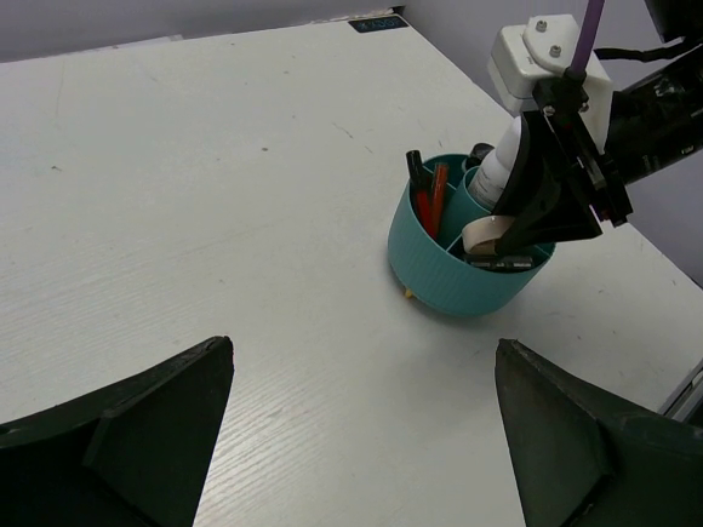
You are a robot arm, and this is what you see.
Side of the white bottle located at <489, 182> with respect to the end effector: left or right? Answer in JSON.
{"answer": "right"}
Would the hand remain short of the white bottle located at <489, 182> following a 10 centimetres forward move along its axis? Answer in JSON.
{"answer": true}
